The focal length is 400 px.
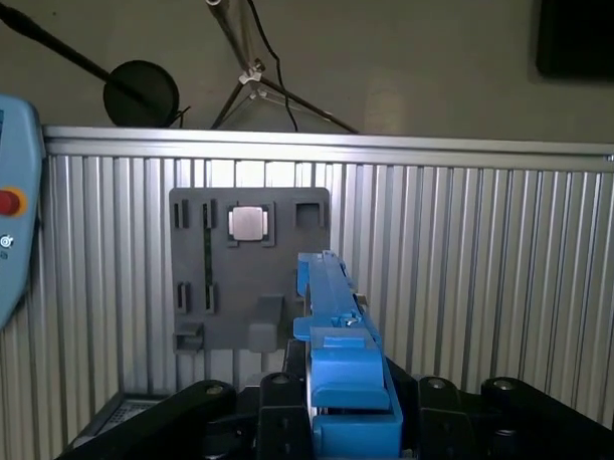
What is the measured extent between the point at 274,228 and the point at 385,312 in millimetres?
187

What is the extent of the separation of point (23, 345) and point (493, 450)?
0.613 m

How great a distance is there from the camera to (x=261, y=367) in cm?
53.8

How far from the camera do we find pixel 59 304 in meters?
0.526

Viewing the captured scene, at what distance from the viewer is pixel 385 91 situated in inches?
52.01

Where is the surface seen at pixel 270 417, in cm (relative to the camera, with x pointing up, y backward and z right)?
(-4.5, -9.4, -0.9)

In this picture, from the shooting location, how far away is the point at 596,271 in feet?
1.787

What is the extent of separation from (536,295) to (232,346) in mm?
418

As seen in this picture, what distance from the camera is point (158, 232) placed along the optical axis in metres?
0.520

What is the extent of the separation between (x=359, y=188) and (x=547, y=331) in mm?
329

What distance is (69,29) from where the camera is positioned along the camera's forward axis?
128.6 cm

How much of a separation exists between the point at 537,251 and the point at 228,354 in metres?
0.440

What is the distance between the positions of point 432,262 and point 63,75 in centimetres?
136.3

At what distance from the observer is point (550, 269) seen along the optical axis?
1.776ft

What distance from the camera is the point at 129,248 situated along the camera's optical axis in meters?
0.521

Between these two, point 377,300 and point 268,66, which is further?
point 268,66

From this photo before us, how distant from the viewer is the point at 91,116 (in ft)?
4.297

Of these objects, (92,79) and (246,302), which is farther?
(92,79)

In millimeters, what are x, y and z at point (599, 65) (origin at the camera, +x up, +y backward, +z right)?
(529, -1289, 942)

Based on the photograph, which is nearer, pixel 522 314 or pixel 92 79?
pixel 522 314

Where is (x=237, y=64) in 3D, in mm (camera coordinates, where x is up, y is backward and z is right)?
(542, -1302, -227)
